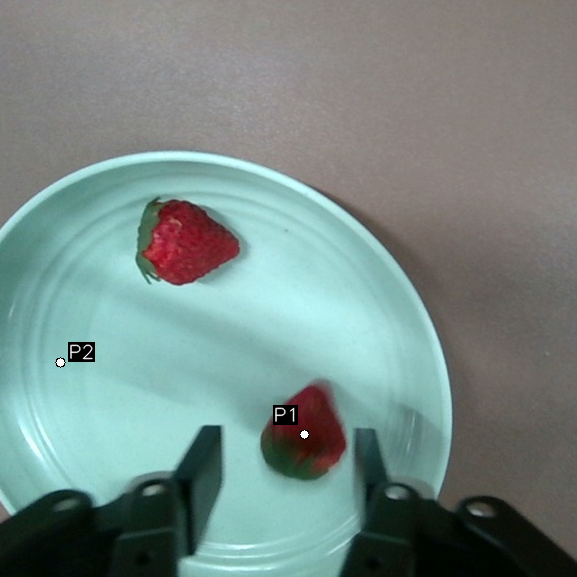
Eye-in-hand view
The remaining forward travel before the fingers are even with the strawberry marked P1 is 1.5 cm.
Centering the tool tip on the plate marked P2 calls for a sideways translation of 10.2 cm to the left.
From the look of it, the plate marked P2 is 20.3 cm from the camera.
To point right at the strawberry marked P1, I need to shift 0.6 cm to the right and 0.7 cm up.
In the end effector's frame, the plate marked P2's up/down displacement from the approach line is 2.9 cm up.
